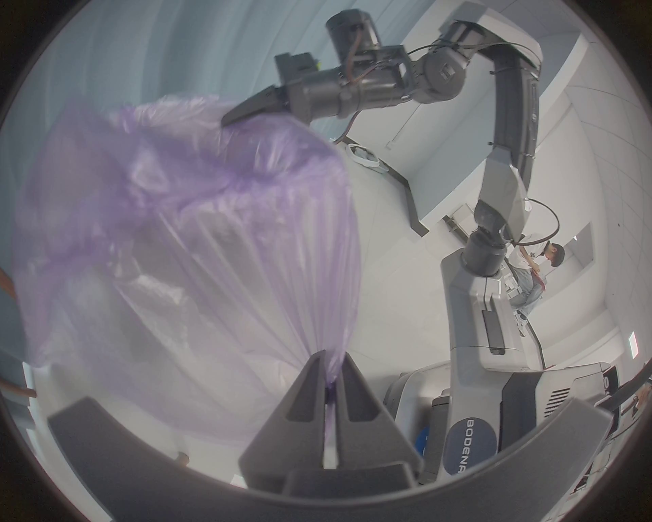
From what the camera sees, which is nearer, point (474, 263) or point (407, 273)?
point (474, 263)

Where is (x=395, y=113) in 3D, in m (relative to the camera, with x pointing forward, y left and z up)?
(1.560, -0.802, 1.691)

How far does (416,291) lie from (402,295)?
0.134m

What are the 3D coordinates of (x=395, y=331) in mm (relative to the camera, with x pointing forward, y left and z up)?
(682, -295, -294)

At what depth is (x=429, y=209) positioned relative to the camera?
129.1 cm

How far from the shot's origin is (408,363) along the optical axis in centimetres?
61.3

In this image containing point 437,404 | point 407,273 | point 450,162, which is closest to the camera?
point 437,404

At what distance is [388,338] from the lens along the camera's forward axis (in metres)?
0.645

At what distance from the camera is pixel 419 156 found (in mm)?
1810

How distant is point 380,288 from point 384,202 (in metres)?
0.914

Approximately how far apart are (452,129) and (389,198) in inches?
51.11

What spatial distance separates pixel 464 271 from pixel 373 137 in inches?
85.64

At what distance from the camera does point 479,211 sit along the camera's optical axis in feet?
0.836

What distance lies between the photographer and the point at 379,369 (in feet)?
1.797

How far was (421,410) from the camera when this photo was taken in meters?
0.284

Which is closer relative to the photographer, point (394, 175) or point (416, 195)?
point (416, 195)

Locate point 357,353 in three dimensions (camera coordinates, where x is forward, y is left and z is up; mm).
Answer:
(555, -108, -313)

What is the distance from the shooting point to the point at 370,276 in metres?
0.803

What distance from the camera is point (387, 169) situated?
1913 mm

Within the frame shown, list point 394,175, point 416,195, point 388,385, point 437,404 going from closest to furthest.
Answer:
point 437,404
point 388,385
point 416,195
point 394,175

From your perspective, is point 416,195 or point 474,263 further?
point 416,195

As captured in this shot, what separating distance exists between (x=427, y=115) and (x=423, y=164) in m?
0.594

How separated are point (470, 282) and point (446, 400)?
8.95 inches
